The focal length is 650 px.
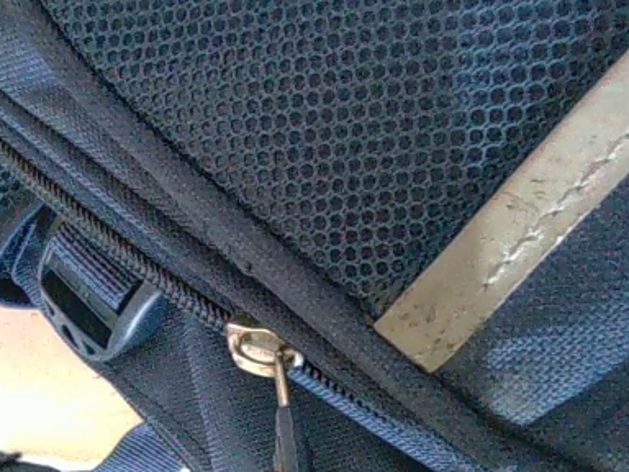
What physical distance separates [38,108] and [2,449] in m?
0.18

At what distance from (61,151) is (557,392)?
94 mm

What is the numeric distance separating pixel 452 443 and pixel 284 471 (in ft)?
0.08

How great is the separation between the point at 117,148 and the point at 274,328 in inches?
1.72

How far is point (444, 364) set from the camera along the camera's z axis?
0.09 metres

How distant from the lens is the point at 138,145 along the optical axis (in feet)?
0.36

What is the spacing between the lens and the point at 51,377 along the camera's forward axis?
23.8cm

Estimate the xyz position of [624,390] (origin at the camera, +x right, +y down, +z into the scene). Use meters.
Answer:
(0.044, 0.022, 0.089)

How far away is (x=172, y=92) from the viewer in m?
0.11

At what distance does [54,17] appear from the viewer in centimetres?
11.7

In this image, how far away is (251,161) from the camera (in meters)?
0.11

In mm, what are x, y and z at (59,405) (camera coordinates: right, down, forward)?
(-95, 63, 234)

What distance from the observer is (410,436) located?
3.70 inches

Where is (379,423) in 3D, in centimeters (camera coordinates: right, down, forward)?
(1.0, 2.9, 9.6)

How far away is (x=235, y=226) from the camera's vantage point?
0.10 m

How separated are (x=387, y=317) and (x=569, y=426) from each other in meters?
0.03

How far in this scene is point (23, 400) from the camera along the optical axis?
0.798ft
